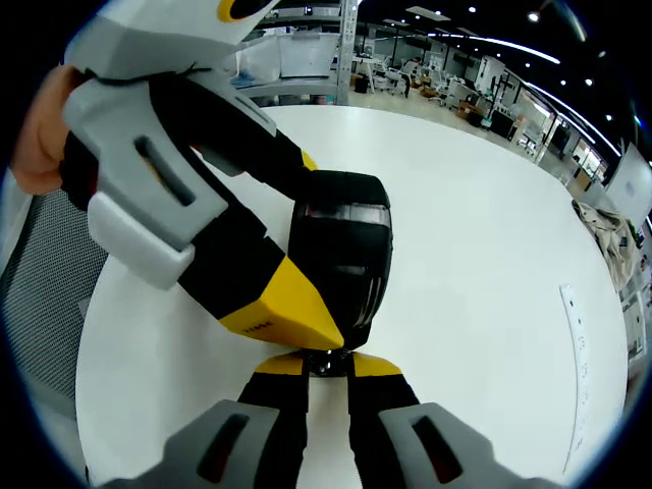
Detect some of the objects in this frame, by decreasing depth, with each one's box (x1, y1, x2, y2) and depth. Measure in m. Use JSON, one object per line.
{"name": "white office chair", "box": [385, 68, 405, 95], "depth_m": 3.101}
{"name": "cardboard box", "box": [456, 101, 483, 119], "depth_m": 2.773}

